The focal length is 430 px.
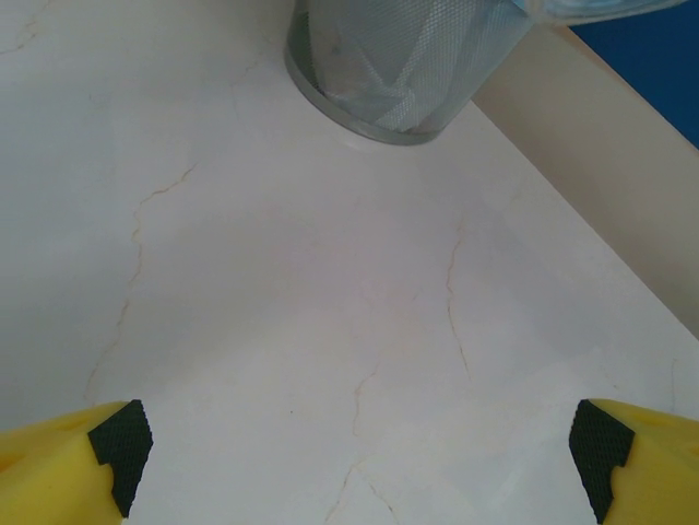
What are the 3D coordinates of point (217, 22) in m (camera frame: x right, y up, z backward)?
(-0.143, 0.259, -0.461)

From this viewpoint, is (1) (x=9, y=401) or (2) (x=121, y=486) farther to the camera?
(1) (x=9, y=401)

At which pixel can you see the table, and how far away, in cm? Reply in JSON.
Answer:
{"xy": [329, 275], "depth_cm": 34.7}

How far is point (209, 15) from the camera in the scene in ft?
1.51

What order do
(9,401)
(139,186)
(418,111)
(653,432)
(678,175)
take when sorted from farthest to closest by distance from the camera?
(678,175) → (418,111) → (139,186) → (9,401) → (653,432)

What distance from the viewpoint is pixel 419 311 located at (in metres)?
0.36

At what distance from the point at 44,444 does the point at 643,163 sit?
2.035 feet

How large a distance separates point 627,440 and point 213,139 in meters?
0.37

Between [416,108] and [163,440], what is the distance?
0.36 meters

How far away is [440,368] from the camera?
34.2cm

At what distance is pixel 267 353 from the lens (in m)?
0.29

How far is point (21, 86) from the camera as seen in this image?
1.064ft

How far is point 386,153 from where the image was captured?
0.46 metres

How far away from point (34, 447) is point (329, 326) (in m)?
0.26

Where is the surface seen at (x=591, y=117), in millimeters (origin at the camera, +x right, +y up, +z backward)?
(303, 181, -533)

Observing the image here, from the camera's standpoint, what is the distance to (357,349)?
12.66 inches

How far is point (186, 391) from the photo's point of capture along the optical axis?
261 millimetres
